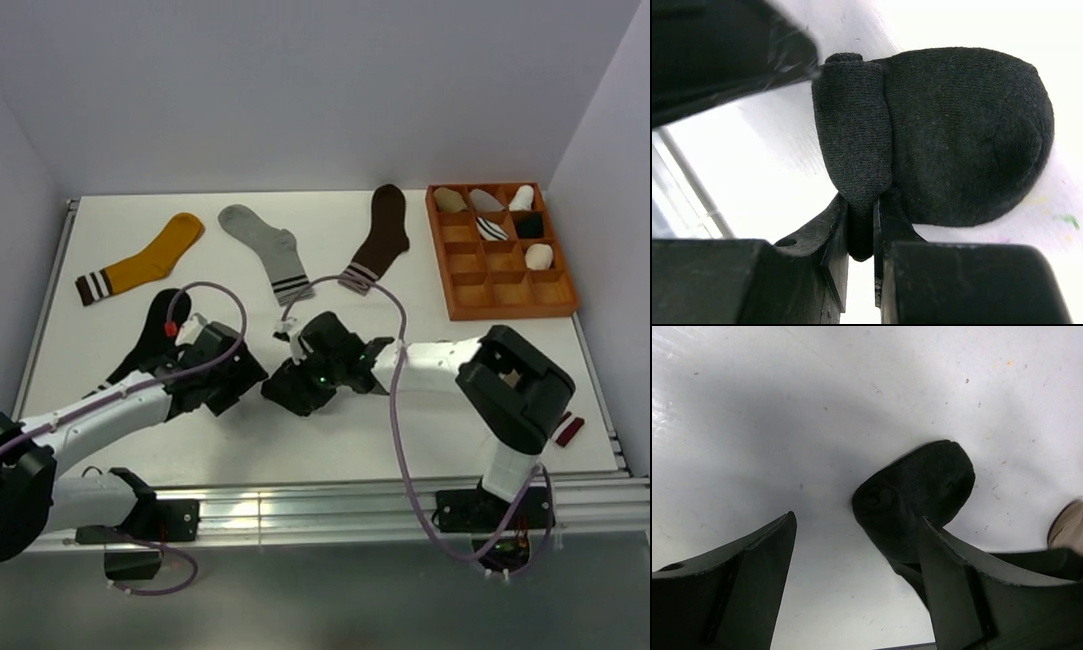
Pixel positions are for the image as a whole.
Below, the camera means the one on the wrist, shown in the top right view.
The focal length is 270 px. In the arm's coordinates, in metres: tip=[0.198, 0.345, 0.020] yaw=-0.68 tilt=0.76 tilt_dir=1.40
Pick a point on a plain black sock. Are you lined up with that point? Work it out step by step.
Plain black sock: at (954, 135)
Spot straight below the gripper: (871, 187)
Error right in the picture ~ 0.047 m
Error up in the picture ~ 0.036 m
Picture right, in the arm's axes = (cos(yaw), sin(yaw)) = (cos(-0.68), sin(-0.68)) = (0.778, -0.629)
Picture up, in the arm's axes = (-sin(yaw), cos(yaw)) = (0.629, 0.778)
Move = error right * picture right + error up * picture up = 0.047 * (0.778, -0.629) + 0.036 * (0.629, 0.778) = (0.059, -0.002) m
Goal = tip + move = (0.198, 0.345) + (0.059, -0.002) = (0.257, 0.343) m
Distance to move = sqrt(0.059**2 + (-0.002)**2) = 0.059 m
Lined up (within 0.02 m)? 0.059 >= 0.02, so no
